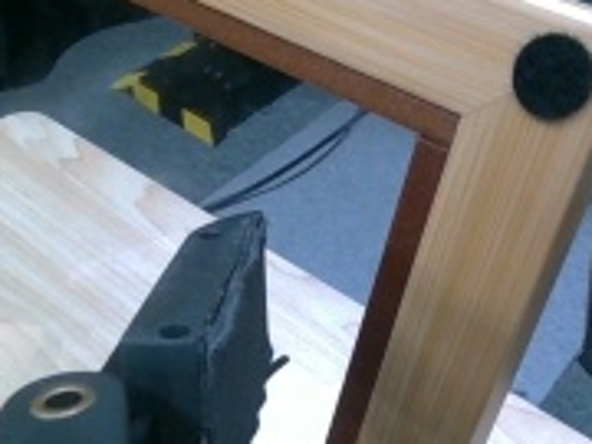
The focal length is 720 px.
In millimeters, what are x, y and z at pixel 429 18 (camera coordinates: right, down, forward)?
(15, -23, 78)

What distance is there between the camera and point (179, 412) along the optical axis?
0.233 feet

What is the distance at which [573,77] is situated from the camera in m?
0.070

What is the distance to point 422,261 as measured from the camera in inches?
3.36

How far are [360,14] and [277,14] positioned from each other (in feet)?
0.040

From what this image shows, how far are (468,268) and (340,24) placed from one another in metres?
0.033

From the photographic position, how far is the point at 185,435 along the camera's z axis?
7.2 cm

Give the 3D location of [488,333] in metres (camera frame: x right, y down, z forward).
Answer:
(0.023, 0.013, 0.083)

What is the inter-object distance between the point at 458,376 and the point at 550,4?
0.146ft

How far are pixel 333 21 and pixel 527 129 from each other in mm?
27

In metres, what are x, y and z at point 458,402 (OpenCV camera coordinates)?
(0.020, 0.022, 0.087)

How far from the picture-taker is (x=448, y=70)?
0.256 ft

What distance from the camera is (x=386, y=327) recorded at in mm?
91

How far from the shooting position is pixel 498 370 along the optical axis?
0.083 meters

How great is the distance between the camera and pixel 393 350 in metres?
0.091

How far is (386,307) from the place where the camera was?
90 mm
